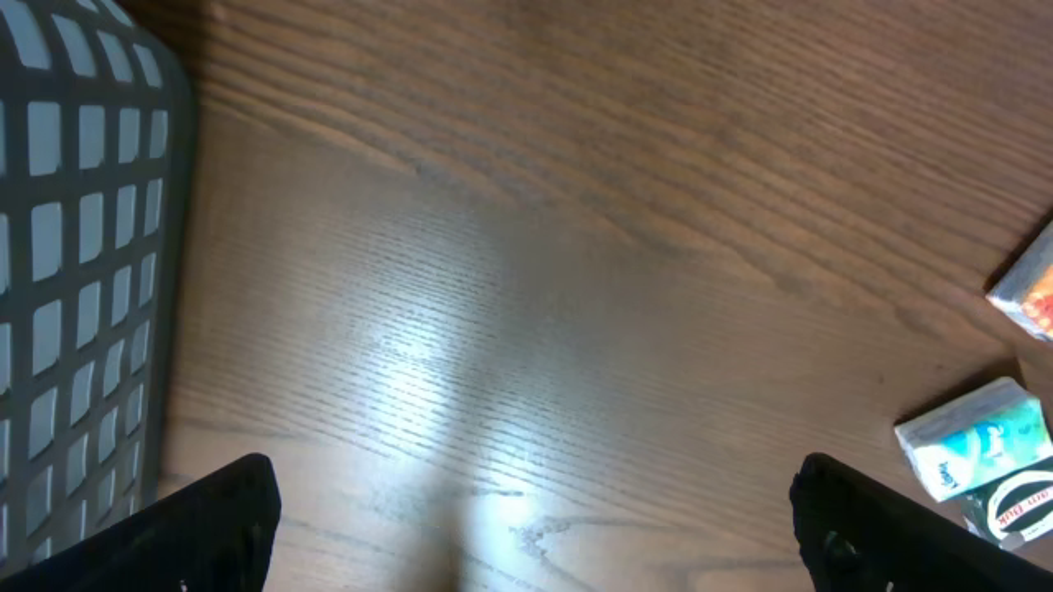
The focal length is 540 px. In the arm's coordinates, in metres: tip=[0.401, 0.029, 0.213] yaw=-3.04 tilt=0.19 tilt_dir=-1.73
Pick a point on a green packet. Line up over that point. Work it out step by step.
Green packet: pixel (978, 438)
Spot straight below the gripper: (508, 254)
Gap right in the image ≈ 0.288 m
Gap up in the image ≈ -0.109 m
Image right, in the arm's axes = (cos(yaw), sin(yaw)) = (cos(-3.04), sin(-3.04)) = (-0.995, -0.101)
Image up, in the arm's axes = (-sin(yaw), cos(yaw)) = (0.101, -0.995)
Move = gap right × image right + gap up × image up = 0.288 × (-0.995, -0.101) + (-0.109) × (0.101, -0.995) = (-0.298, 0.079) m
Target = tip + move = (0.401, 0.029) + (-0.298, 0.079) = (0.103, 0.108) m
Distance to move = √((-0.298)² + 0.079²) = 0.308 m
Already lined up (within 0.02 m)? 0.308 ≥ 0.02, so no
